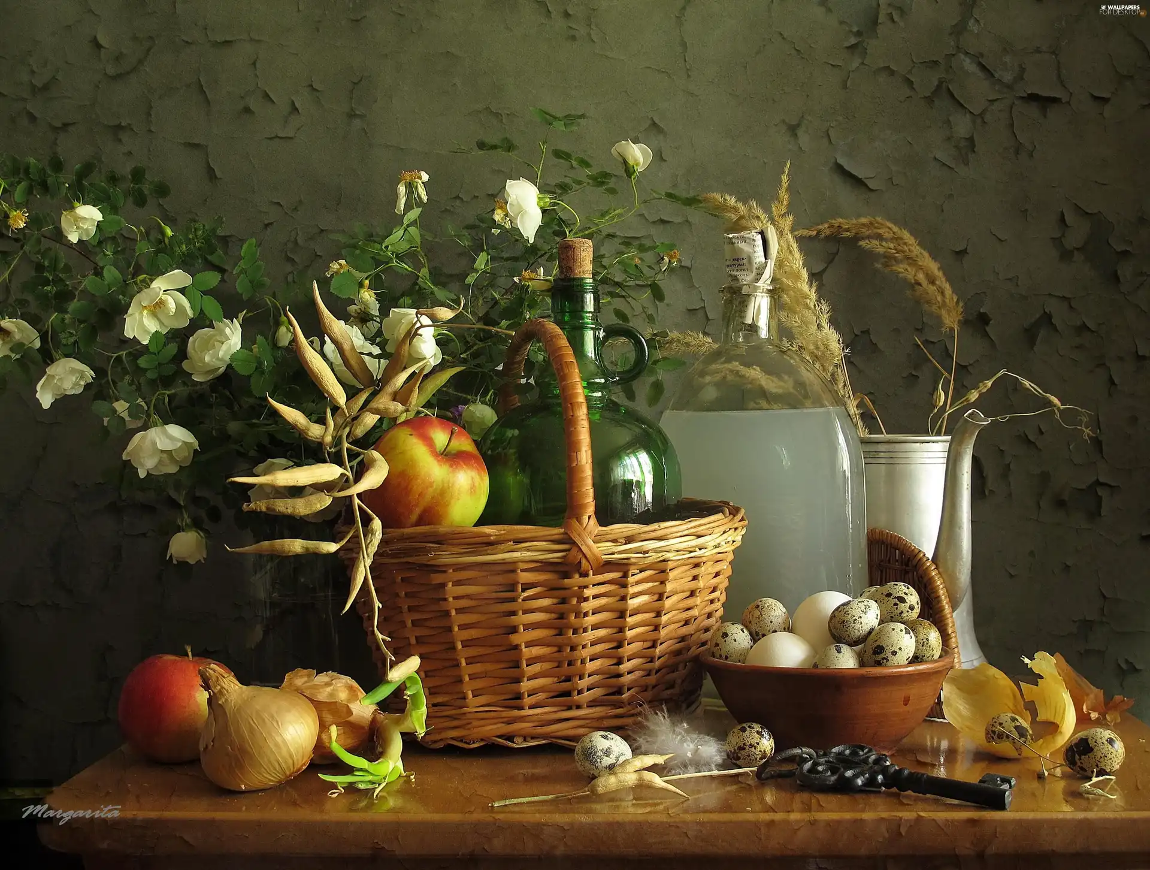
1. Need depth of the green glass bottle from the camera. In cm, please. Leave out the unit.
94.0
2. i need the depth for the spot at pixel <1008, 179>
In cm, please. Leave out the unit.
121.6
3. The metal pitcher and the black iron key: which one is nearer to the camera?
black iron key
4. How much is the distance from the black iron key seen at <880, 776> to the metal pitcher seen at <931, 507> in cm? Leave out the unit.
31.6
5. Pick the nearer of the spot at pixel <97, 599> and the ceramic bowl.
ceramic bowl
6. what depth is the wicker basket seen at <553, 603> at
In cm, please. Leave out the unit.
86.5
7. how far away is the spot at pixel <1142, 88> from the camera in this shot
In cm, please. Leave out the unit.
120.2
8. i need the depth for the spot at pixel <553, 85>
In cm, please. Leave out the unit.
122.8
